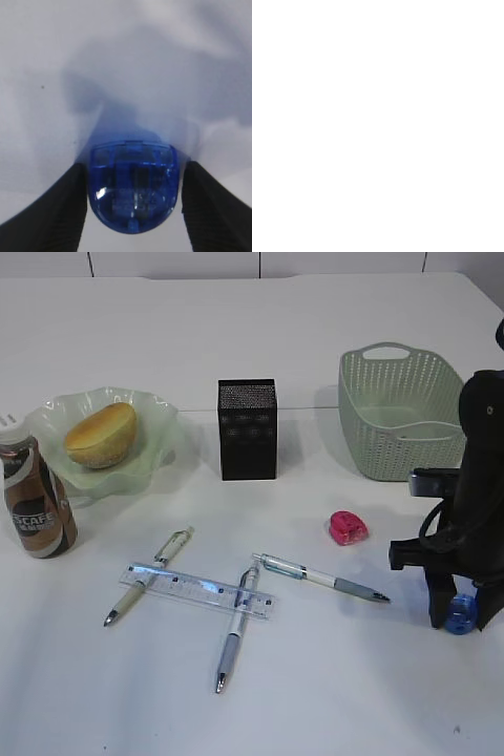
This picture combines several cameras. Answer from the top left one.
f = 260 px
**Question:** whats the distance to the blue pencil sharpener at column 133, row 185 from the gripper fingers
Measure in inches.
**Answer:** ~0.8 in

